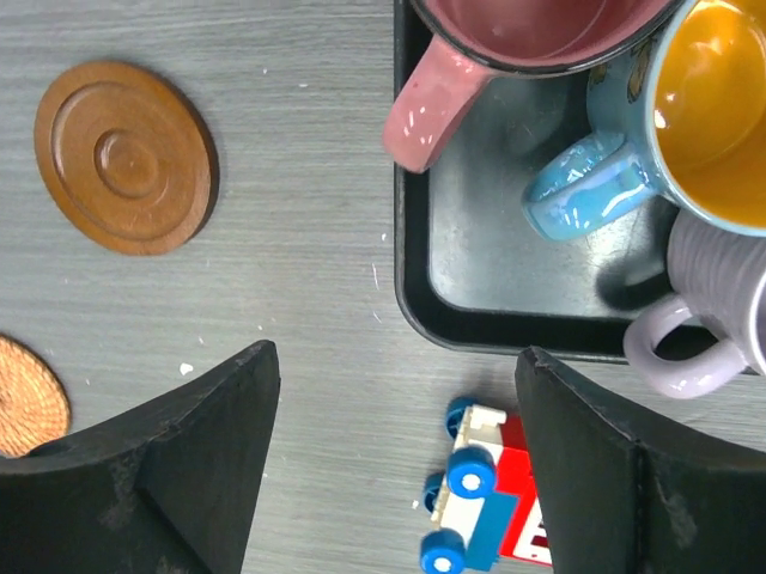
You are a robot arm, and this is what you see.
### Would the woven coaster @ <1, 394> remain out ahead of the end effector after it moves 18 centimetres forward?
No

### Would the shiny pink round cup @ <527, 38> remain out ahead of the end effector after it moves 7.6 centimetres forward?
Yes

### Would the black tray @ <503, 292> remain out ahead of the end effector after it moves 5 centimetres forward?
Yes

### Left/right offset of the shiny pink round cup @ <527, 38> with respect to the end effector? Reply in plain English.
Around 6.0 centimetres right.

